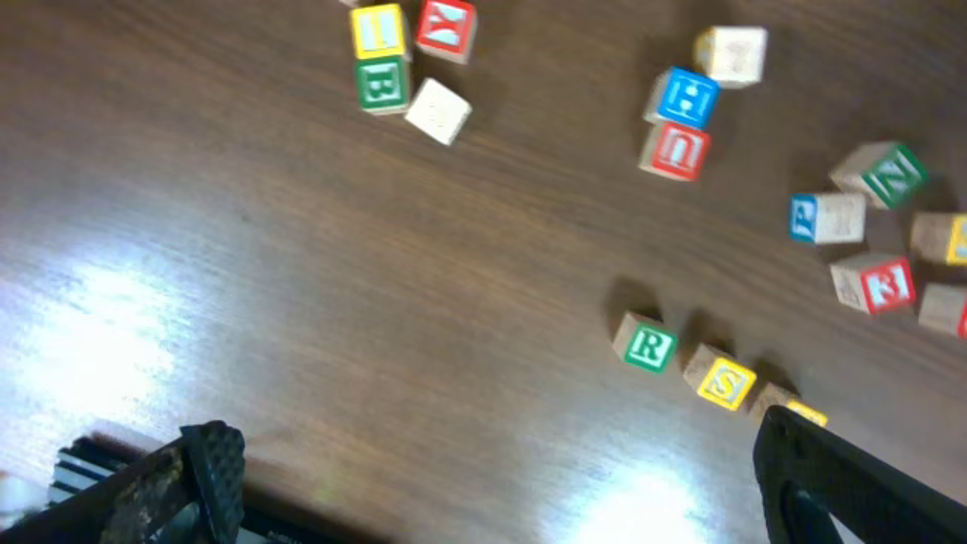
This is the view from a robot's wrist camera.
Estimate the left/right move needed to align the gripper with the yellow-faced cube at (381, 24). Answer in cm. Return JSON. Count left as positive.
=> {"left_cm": 6.4}
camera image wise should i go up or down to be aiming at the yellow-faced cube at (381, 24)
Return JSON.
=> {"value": "up"}
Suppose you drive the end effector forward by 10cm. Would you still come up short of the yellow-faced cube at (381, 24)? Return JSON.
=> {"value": true}
